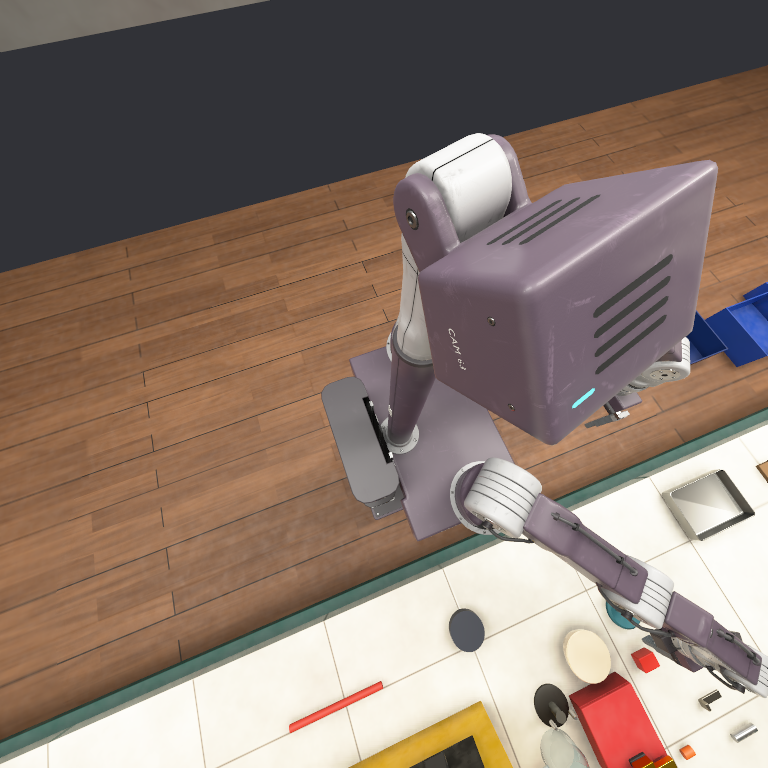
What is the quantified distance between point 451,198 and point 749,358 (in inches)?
115.63

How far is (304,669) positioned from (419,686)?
0.977 ft

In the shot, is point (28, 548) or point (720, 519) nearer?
point (720, 519)

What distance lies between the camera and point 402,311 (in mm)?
244

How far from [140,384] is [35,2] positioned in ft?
14.061

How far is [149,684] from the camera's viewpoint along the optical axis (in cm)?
86.1

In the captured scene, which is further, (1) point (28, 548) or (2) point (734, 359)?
(2) point (734, 359)

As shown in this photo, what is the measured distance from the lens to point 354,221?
251.4 centimetres

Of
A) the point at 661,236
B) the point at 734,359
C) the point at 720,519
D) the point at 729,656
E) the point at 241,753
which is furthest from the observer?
the point at 734,359

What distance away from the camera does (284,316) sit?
87.39 inches

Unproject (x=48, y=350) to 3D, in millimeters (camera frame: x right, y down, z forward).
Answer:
(-2244, -224, 2132)

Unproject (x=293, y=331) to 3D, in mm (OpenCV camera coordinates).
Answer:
(-619, -359, 2179)

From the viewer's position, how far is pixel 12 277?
91.87 inches

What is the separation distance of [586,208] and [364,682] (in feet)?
3.575

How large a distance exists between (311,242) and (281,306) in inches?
23.47

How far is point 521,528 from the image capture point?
523 mm

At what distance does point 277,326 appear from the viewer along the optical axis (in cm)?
219.3

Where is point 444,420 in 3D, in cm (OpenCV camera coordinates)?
(13.8, 8.3, 72.7)

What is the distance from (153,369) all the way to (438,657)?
222.3cm

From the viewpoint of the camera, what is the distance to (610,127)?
289.2 cm

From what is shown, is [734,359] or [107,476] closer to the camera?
[107,476]

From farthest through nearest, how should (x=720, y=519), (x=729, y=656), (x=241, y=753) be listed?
(x=720, y=519) > (x=241, y=753) > (x=729, y=656)

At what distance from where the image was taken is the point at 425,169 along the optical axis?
13.5cm
